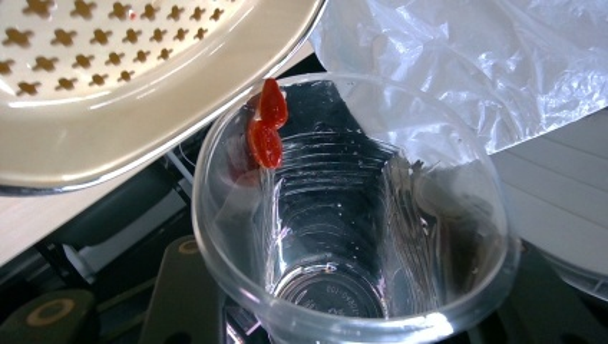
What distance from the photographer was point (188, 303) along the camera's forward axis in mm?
57

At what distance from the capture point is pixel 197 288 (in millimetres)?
61

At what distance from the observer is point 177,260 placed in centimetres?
6.8

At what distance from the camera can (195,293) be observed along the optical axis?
59 mm

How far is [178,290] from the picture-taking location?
0.196 feet

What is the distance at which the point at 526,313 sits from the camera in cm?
5.3

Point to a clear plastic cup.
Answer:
(350,215)

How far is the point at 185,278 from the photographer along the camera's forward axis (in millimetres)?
63
